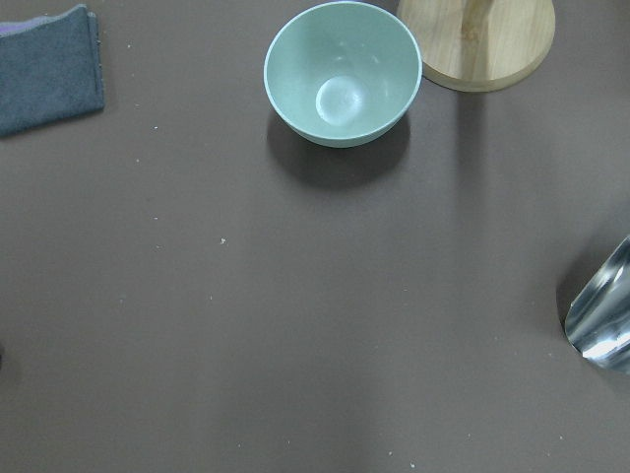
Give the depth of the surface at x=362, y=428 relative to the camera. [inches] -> 14.6
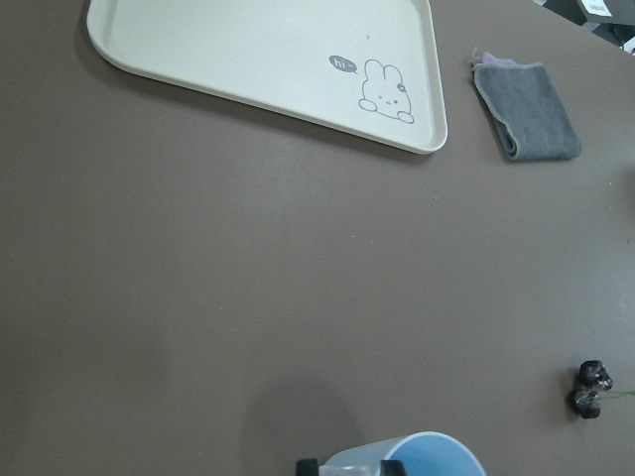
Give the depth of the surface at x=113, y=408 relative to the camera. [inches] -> 9.7
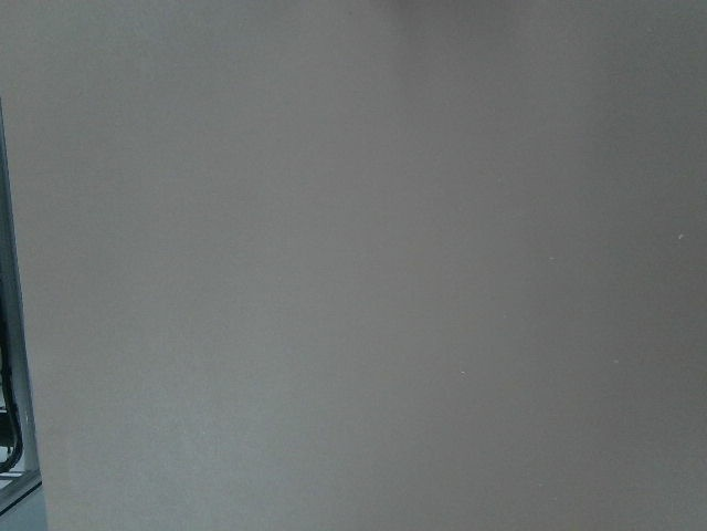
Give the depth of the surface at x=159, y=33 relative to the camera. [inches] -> 15.1
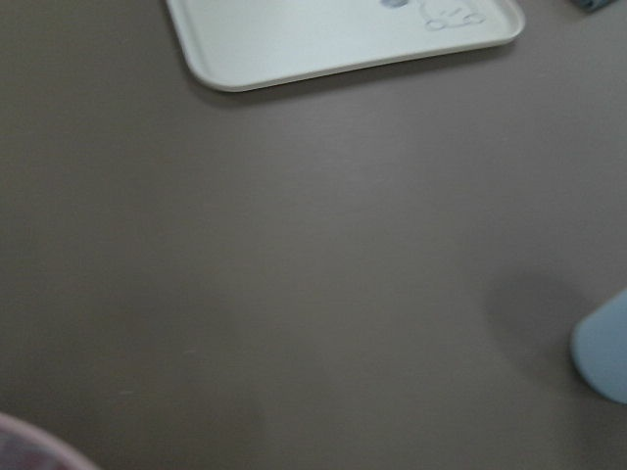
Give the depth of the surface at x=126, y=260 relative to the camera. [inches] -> 11.6
